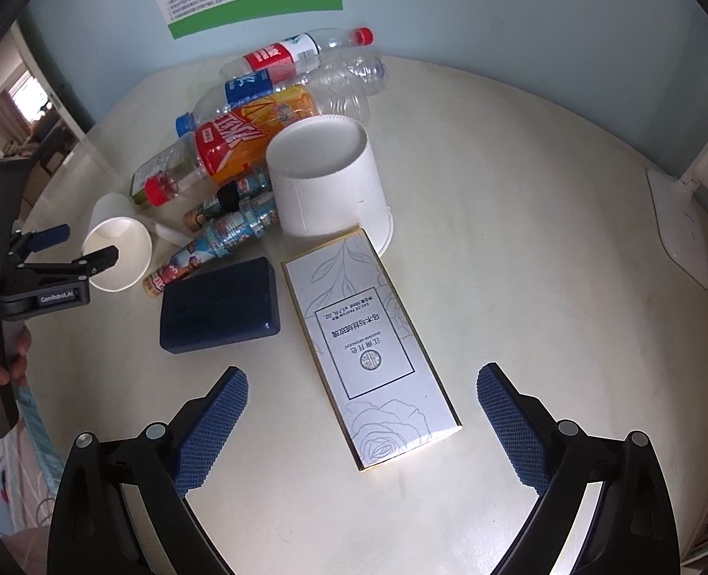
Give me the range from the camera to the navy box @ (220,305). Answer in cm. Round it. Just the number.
17
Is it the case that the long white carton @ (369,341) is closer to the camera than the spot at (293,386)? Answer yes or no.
yes
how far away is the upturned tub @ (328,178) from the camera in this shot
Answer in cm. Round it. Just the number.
12
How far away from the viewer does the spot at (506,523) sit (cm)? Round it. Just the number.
12
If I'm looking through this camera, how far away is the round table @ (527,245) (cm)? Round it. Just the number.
19
